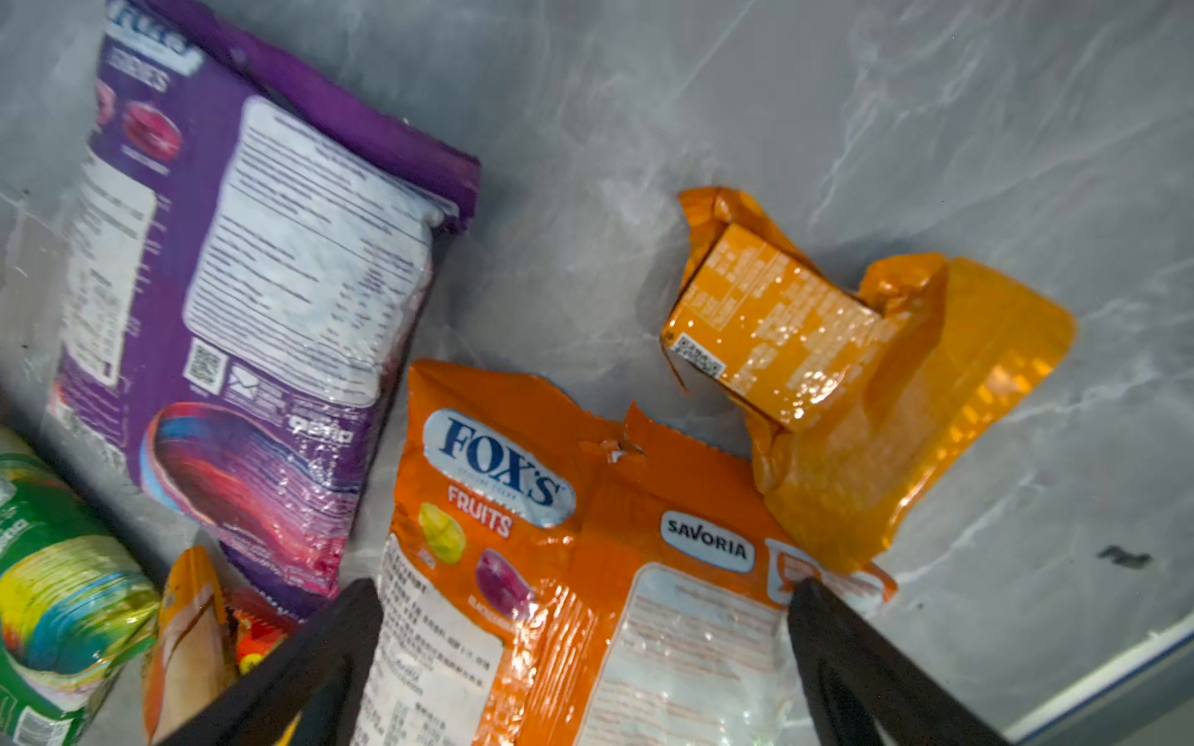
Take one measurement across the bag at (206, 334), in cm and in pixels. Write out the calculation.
Physical size ≈ 13.8 cm
Edge pixels: (149, 493), (305, 66)
Apparent size = √((305 - 149)² + (493 - 66)²) = 455 px
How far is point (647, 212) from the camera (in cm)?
11.8
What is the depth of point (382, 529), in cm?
15.9
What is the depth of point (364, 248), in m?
0.11
